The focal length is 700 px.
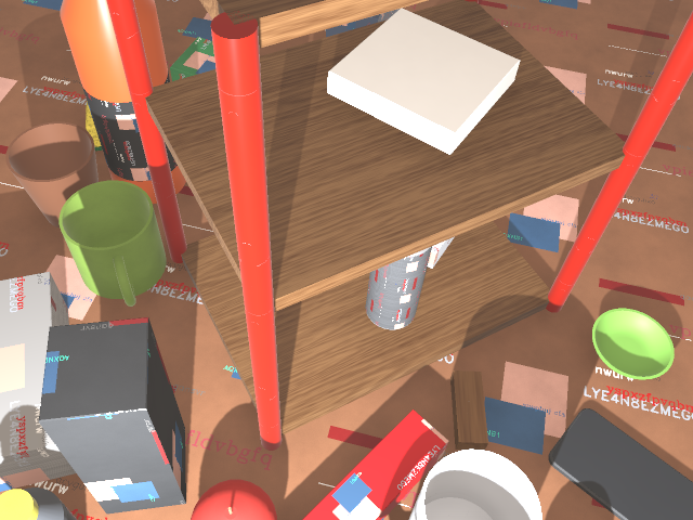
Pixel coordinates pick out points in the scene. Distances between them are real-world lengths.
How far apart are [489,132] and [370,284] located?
0.624 feet

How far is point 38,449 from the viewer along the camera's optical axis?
1.895 ft

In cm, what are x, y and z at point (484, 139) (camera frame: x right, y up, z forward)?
(11.5, 10.0, 58.2)

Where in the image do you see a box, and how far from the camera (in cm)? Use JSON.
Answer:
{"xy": [115, 414], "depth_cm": 46.2}

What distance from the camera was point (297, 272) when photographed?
49.2cm

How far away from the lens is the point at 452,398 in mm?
697

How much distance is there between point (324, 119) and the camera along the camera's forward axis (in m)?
0.585

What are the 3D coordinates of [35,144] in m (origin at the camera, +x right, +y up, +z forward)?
(-0.343, 0.127, 0.772)

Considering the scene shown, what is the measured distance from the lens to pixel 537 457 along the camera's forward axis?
26.24 inches

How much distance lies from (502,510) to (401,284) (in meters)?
0.215

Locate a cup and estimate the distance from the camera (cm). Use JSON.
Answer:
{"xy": [53, 160], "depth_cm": 79.7}

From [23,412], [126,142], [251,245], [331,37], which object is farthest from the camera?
[126,142]

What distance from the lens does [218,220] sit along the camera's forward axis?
1.692 feet

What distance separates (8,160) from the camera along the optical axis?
2.399 ft

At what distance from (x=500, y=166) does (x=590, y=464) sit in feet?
0.988

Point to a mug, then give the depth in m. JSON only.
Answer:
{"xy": [109, 225], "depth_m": 0.780}

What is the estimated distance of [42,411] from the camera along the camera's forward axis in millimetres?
459

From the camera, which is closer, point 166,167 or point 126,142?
point 166,167

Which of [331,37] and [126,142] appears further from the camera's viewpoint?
[126,142]

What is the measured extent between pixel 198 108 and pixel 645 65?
2.422 ft
